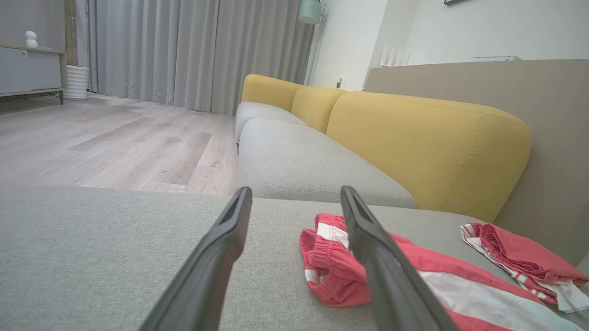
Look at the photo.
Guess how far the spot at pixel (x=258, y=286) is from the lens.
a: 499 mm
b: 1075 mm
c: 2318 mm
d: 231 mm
d: 231 mm
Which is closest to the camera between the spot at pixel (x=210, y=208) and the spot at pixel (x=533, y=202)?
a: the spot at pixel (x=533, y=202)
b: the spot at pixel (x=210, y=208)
b: the spot at pixel (x=210, y=208)
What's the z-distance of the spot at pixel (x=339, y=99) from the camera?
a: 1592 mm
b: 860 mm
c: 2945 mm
a: 1592 mm
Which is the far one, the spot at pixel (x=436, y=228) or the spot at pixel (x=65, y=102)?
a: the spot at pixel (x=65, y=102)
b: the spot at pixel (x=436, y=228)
a: the spot at pixel (x=65, y=102)
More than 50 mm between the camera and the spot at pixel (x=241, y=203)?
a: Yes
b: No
a: Yes
